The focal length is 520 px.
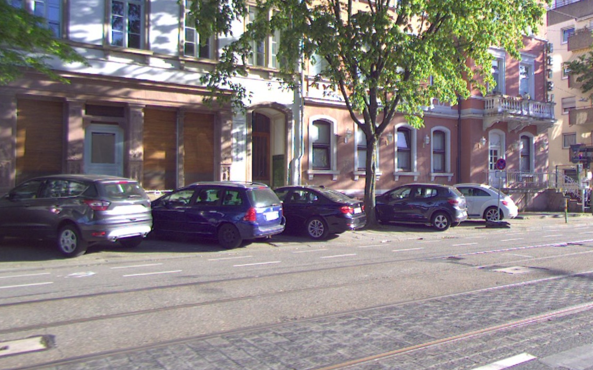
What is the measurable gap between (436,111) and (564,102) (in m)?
20.9

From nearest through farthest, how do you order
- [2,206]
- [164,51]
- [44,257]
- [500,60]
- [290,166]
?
[44,257]
[2,206]
[164,51]
[290,166]
[500,60]

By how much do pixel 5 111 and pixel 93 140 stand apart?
2.58 m

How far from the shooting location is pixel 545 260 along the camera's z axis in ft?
29.5

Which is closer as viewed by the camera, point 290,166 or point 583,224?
point 583,224

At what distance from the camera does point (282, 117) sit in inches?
830

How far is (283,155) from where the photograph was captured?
2093 cm

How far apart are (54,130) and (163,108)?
3463mm

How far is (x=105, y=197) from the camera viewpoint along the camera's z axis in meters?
11.6

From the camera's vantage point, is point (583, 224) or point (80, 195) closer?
point (80, 195)

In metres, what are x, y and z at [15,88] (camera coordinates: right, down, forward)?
(-8.31, -2.79, 16.45)

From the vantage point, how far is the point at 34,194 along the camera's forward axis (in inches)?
484

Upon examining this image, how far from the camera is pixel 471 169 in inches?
990

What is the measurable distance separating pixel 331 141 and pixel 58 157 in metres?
10.1

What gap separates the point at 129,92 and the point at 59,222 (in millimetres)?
7130

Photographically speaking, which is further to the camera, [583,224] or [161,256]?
[583,224]

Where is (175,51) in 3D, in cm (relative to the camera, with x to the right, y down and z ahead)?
(-421, -457, 1876)

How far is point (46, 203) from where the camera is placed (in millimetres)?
12023

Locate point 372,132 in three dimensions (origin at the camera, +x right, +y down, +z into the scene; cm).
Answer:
(253, -169, 1698)

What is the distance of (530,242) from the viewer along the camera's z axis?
11.9m

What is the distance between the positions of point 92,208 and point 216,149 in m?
8.26

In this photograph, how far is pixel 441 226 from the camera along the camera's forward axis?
16781 millimetres

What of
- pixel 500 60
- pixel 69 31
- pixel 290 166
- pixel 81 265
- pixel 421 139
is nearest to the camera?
pixel 81 265
